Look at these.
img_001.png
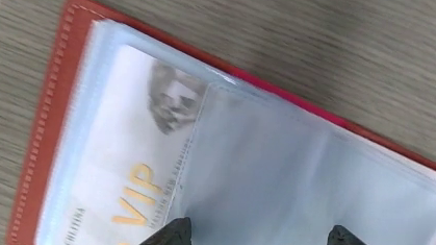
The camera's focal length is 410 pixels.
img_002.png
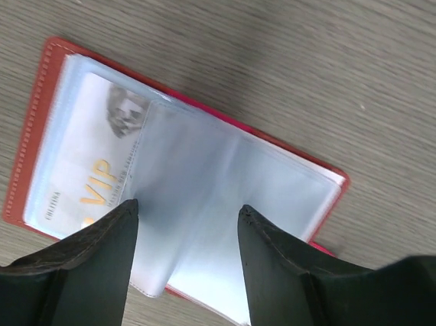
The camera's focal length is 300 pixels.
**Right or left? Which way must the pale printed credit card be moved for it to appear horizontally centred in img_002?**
right

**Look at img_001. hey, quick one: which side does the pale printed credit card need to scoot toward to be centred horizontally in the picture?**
right

